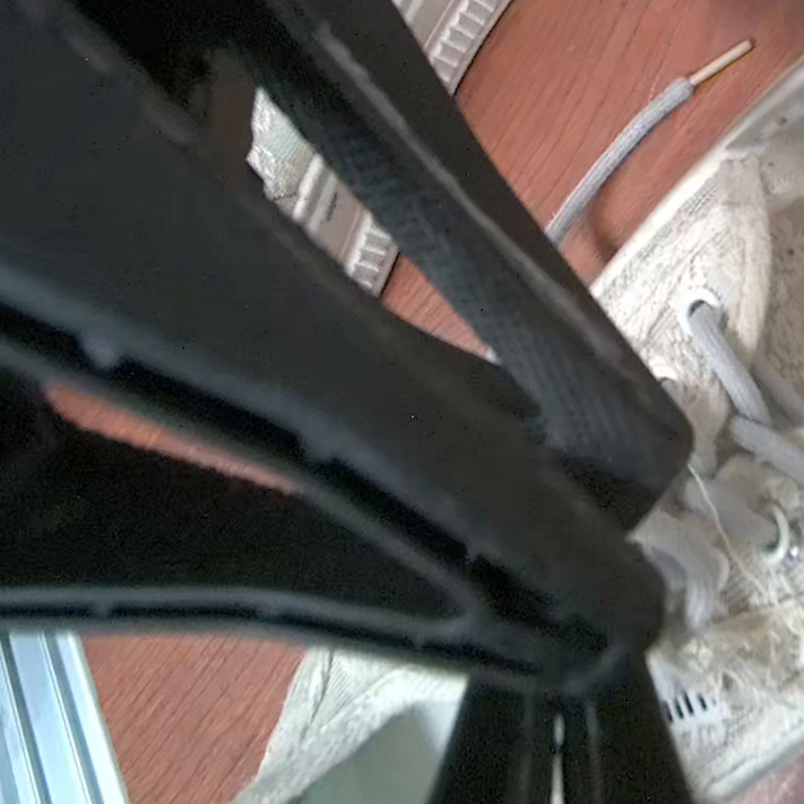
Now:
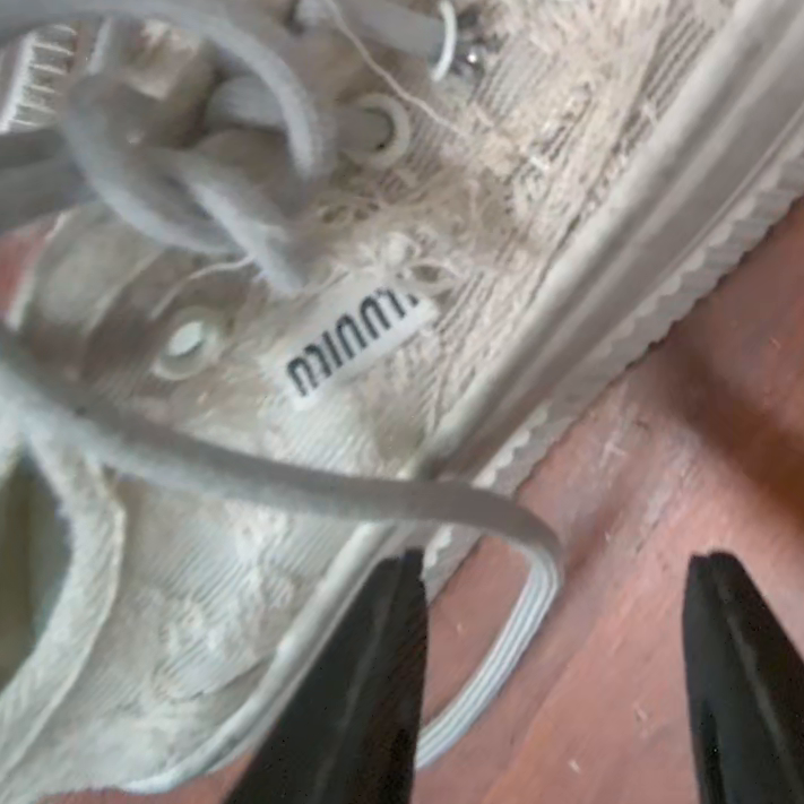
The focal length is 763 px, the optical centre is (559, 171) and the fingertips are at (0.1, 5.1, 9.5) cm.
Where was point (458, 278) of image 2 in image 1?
[748, 695]
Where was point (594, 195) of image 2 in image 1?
out of view
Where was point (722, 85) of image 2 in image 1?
out of view
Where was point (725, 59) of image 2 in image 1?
out of view
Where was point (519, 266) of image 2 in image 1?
[794, 699]
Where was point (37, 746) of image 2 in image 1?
out of view
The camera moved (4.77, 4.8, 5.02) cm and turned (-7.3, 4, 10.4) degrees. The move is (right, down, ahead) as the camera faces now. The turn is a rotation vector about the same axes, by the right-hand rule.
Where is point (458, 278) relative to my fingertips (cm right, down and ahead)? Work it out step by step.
Match in image 1: (748, 695)
Lens distortion: small
Without the rotation = (748, 695) rotated by (7.3, -4, -10.4) degrees = (756, 522)
Disparity in x = 756 - 458 = 298 px
Pixels from centre = 756 - 559 = 197 px
Depth = (focal length · move right - pixels from centre · move ahead) / disparity = (763 · 4.77 - 197 · 5.02) / 298 = (3639.51 - 988.94) / 298 = 2650.57 / 298 = 8.9 cm
Right of the camera = (x - centre x) · depth / focal length = (458 - 559) · 8.9 / 763 = -1.2 cm
Down from the camera = (y - centre y) · depth / focal length = (278 - 171) · 8.9 / 763 = 1.2 cm
Offset = (right, down, depth) - fingertips = (-1.2, 1.2, 8.9) - (0.1, 5.1, 9.5) = (-1.3, -3.9, -0.6) cm
Between the fingers? no
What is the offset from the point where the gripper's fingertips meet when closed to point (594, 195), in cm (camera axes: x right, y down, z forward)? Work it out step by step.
Match in image 1: out of view, so can't triangulate
Estimated depth ≈ 8.7 cm
Right of the camera = (x - centre x) · depth / focal length = (594 - 559) · 8.7 / 763 = 0.4 cm
Down from the camera = (y - centre y) · depth / focal length = (195 - 171) · 8.7 / 763 = 0.3 cm
Offset = (right, down, depth) - fingertips = (0.4, 0.3, 8.7) - (0.1, 5.1, 9.5) = (0.3, -4.8, -0.8) cm
Between the fingers? no
